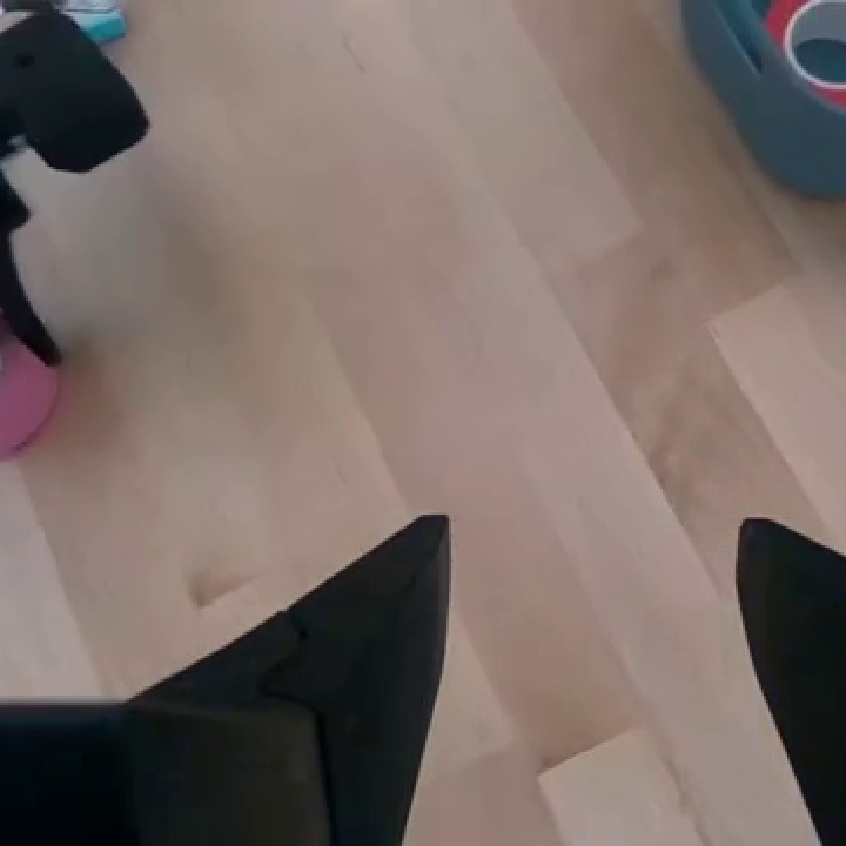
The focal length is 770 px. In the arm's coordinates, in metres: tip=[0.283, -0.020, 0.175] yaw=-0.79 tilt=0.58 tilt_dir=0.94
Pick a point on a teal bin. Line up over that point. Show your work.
Teal bin: pixel (833, 151)
Spot straight below the gripper: (610, 575)
Gap right in the image: about 0.081 m
Gap up in the image: about 0.143 m
Image right, in the arm's axes = (cos(yaw), sin(yaw)) = (cos(-0.79), sin(-0.79)) = (0.704, -0.710)
Image up, in the arm's axes = (-sin(yaw), cos(yaw)) = (0.710, 0.704)
Move = gap right * image right + gap up * image up = 0.081 * (0.704, -0.710) + 0.143 * (0.710, 0.704) = (0.159, 0.043) m
Goal = tip + move = (0.283, -0.020) + (0.159, 0.043) = (0.442, 0.023) m
Distance to move = sqrt(0.159^2 + 0.043^2) = 0.165 m
Lined up to begin with (within 0.02 m)? 0.165 >= 0.02, so no
